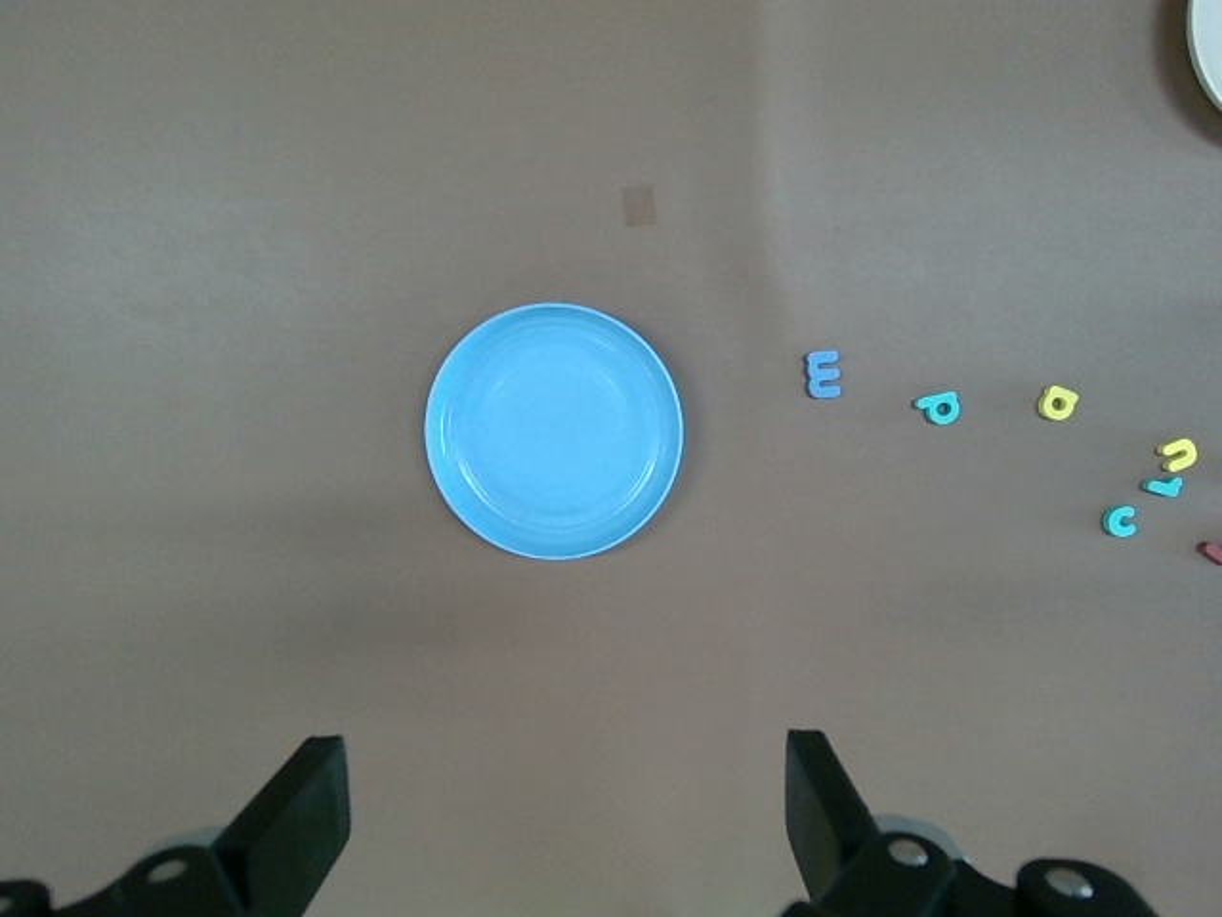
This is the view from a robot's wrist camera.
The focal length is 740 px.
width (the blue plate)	19.9 centimetres.
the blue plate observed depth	58.7 centimetres.
